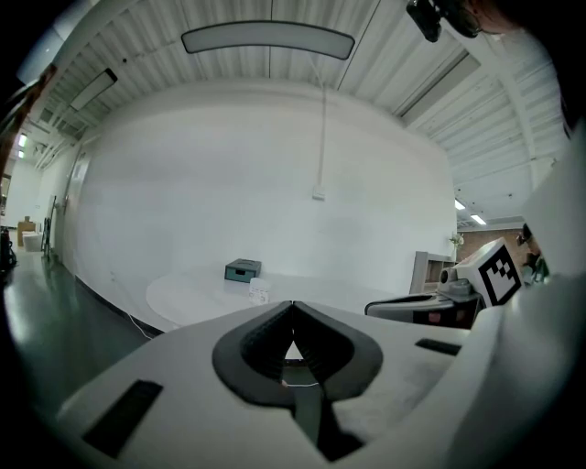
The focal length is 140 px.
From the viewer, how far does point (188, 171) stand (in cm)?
83.1

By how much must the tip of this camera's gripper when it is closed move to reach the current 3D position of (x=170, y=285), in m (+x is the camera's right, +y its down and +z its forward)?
(-0.470, 0.137, 0.301)

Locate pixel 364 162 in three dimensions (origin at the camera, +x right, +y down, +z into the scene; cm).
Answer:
(60.4, -60.6, 99.8)

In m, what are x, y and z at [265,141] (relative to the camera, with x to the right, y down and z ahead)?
(-0.195, -0.699, 0.905)

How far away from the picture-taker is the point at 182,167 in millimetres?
825

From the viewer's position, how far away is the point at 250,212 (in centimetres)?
87.5

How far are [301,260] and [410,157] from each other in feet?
5.137

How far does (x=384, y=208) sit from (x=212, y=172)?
4.387 feet

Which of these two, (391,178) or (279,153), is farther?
(391,178)

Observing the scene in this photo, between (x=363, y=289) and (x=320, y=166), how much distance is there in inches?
34.98

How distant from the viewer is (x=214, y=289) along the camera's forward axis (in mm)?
491

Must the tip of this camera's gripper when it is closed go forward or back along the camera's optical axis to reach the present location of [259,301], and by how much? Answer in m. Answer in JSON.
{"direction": "forward", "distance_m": 0.309}

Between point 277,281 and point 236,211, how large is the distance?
52.0 cm

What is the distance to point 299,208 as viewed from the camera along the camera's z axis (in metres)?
0.915

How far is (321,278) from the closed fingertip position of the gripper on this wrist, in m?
0.858

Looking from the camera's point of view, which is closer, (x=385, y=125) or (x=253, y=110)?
(x=253, y=110)

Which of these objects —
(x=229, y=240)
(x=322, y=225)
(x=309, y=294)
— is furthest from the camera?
(x=322, y=225)

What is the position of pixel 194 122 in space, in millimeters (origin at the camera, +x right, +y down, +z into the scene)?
(-840, -976, 843)

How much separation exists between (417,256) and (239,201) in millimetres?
1570

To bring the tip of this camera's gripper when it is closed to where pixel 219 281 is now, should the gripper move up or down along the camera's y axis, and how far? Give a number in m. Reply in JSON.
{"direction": "down", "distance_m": 0.160}

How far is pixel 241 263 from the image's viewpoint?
731 millimetres

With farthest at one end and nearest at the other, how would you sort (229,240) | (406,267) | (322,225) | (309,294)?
1. (406,267)
2. (322,225)
3. (229,240)
4. (309,294)

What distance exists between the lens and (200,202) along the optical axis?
0.838 m

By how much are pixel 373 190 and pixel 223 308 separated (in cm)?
120.9

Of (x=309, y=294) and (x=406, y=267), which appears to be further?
(x=406, y=267)

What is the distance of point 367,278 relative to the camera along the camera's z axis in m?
0.960

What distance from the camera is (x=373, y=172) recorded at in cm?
100.3
